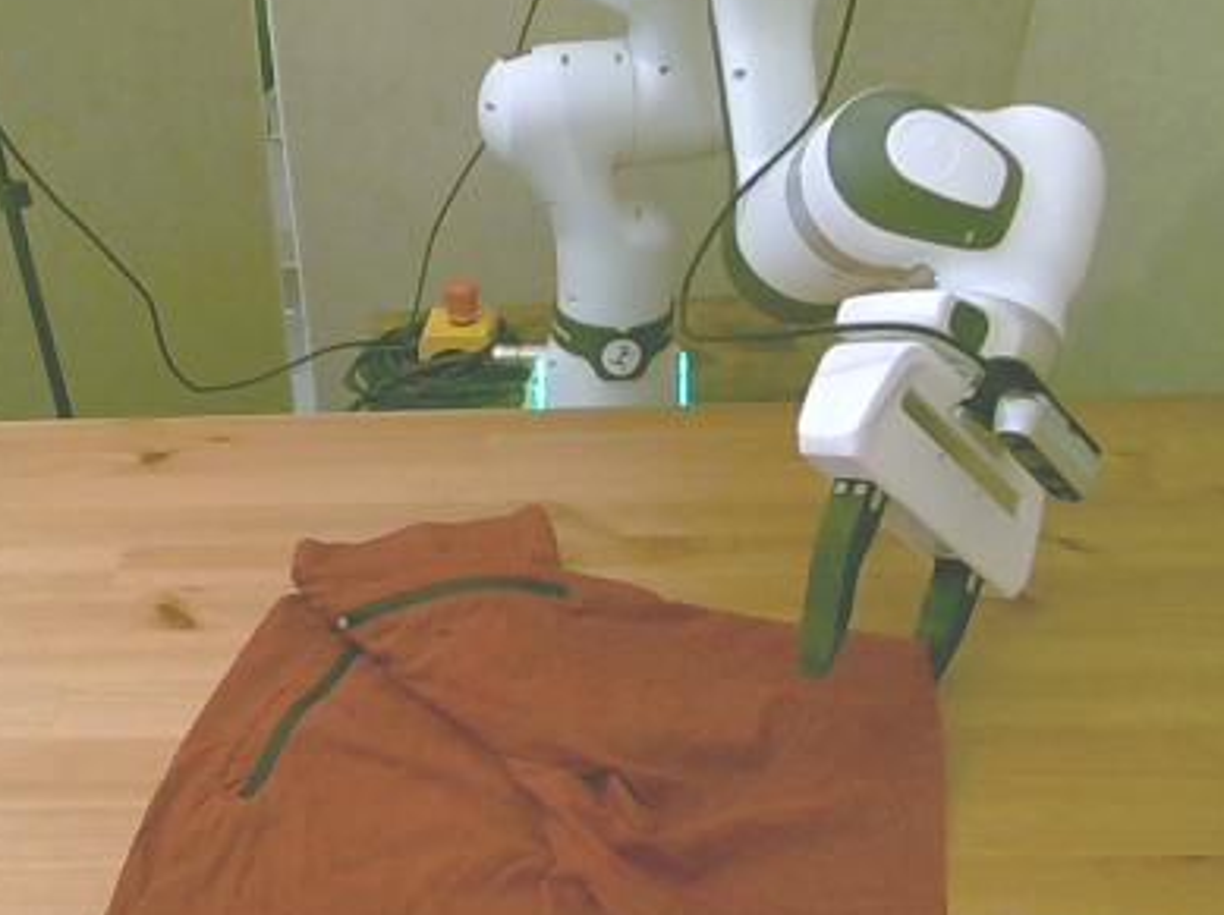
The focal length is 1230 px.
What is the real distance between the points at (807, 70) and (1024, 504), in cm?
30.4
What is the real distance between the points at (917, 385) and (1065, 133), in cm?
17.8
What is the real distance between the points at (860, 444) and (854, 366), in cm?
4.3
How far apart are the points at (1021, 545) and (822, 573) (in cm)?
15.0
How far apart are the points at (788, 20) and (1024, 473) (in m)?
0.32
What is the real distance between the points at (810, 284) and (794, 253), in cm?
2.6
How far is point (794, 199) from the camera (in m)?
0.70
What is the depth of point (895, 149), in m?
0.65
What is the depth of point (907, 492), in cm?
64.1
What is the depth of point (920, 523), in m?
0.69
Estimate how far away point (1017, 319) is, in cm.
65.4
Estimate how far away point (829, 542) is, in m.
0.64
